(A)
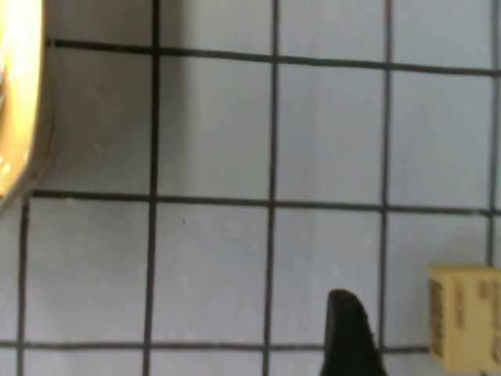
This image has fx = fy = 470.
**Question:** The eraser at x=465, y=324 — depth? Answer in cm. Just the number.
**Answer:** 15.5

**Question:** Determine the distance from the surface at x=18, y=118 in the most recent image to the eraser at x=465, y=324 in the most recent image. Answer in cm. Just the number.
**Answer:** 14.4

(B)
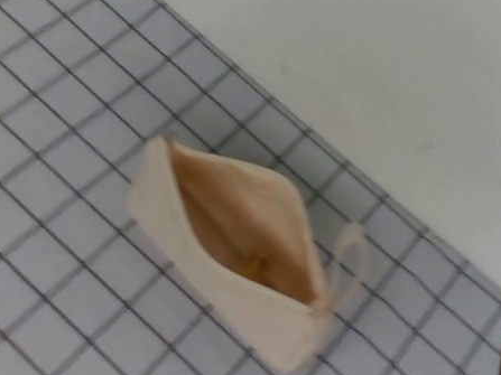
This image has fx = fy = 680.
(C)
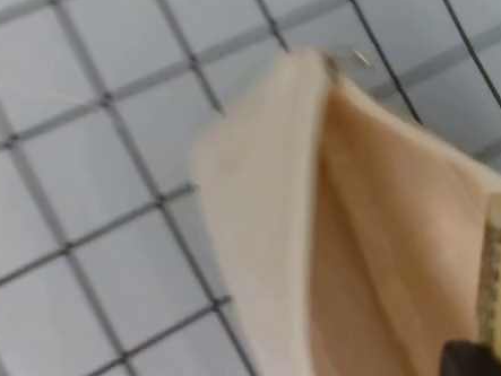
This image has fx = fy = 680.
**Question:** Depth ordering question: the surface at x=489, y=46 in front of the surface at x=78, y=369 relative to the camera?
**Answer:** No.

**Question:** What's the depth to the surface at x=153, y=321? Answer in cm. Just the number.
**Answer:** 24.8

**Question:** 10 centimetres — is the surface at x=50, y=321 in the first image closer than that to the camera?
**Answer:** No.

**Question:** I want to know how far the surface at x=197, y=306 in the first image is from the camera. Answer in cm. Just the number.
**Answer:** 15.6

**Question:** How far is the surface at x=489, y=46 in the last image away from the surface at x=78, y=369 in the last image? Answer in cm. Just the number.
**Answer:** 21.1

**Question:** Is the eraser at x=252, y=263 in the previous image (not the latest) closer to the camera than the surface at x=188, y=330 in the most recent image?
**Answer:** No.

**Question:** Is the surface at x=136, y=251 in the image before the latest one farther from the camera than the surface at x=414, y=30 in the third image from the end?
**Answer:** Yes.

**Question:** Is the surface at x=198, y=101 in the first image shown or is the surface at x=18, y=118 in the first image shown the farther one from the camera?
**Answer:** surface at x=198, y=101 in the first image shown

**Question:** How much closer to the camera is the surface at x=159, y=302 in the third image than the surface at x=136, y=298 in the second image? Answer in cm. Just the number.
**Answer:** 27.5

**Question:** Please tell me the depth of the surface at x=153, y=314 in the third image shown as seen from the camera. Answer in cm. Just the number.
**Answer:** 24.9

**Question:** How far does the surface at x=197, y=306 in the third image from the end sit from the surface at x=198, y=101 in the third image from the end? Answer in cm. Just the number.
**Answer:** 6.7

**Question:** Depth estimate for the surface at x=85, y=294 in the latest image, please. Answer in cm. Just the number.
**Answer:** 24.6

